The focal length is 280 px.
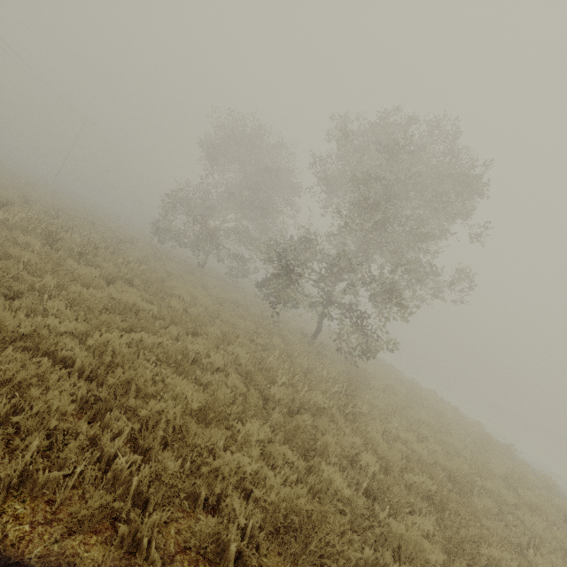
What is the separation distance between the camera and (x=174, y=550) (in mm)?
2795

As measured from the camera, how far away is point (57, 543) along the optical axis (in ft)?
7.91

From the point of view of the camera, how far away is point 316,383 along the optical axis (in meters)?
9.55

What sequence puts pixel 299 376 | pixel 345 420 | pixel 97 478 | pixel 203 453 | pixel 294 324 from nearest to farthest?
pixel 97 478
pixel 203 453
pixel 345 420
pixel 299 376
pixel 294 324

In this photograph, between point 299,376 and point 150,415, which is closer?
point 150,415

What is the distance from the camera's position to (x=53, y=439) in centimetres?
305

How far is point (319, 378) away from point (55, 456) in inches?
300

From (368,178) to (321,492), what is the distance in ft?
37.3

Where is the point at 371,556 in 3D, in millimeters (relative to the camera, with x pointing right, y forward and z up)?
(1130, 3635, -3504)

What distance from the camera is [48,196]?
23.3 meters

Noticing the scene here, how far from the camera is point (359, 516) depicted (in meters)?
4.16

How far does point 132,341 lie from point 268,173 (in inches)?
761

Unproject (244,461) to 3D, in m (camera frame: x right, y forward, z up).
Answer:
(-0.52, 3.74, -2.34)

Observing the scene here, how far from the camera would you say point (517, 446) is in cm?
2125

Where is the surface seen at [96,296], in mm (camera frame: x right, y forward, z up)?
(-4784, 7238, -328)

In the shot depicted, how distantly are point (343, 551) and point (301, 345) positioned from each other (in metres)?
10.2

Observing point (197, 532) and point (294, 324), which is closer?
point (197, 532)

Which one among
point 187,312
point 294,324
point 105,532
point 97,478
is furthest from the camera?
point 294,324

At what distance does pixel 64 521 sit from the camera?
8.48ft

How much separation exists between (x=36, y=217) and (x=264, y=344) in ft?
35.6

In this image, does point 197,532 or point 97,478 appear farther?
point 97,478

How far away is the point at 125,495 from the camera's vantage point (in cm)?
297
